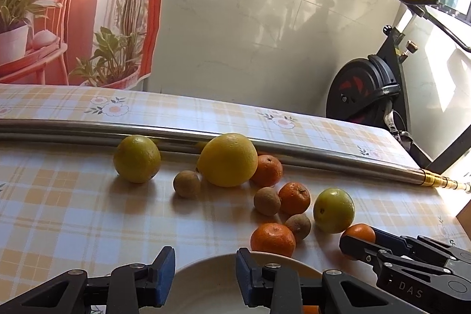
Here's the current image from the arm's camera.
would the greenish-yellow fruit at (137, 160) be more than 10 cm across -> Nope.
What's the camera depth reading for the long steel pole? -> 27.4 cm.
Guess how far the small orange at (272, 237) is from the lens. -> 22.8 cm.
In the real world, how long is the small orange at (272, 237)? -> 3.9 cm.
